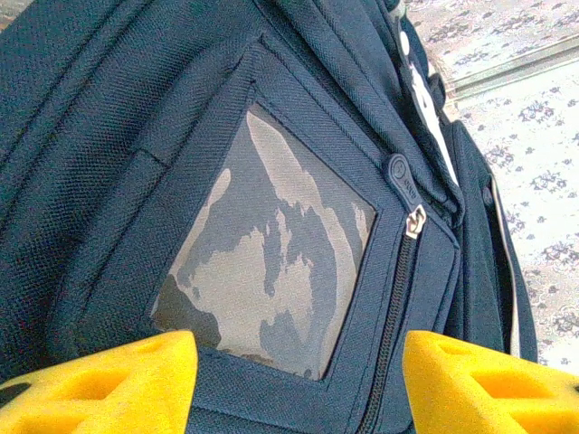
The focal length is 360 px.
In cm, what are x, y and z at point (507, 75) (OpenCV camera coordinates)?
(35.1, -23.3, 57.6)

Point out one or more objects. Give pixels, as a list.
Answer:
- pocket zipper [399, 299]

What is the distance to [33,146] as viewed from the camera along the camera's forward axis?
0.262ft

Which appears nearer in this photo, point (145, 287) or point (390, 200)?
point (145, 287)

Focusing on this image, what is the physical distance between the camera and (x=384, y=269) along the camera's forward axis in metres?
0.186

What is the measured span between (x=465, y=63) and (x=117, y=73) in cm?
59.7

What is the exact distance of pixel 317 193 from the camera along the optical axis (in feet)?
0.502

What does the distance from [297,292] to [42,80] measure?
0.106 m

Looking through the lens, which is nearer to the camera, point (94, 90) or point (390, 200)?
point (94, 90)

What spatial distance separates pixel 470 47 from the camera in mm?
501

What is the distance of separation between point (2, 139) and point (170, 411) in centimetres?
6.9

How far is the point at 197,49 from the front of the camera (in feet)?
0.377

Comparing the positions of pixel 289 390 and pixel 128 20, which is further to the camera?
pixel 289 390

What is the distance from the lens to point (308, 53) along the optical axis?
15.0 centimetres

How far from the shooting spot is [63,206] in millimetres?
84

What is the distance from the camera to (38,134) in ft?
0.264

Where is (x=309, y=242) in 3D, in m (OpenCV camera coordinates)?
(0.007, 0.011, 0.149)

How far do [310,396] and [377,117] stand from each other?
130mm
